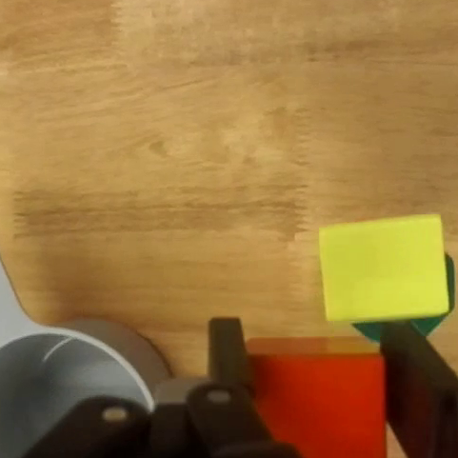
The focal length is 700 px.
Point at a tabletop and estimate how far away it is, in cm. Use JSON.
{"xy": [162, 130], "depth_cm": 31.2}
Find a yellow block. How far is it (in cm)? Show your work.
Location: (382, 269)
Edge pixels: (322, 276), (445, 264)
Size in the image = sqrt((445 - 322)^2 + (276 - 264)^2) = 124 px
Real size: about 3.4 cm
Depth = focal length * real size / size in the image = 700 * 3.4 / 124 = 19.2 cm
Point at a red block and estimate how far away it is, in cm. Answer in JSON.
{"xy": [325, 421], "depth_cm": 15.8}
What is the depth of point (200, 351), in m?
0.32
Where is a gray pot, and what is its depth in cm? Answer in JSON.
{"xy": [38, 378], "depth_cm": 32.1}
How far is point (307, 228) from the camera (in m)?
0.31
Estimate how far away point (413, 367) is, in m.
0.14
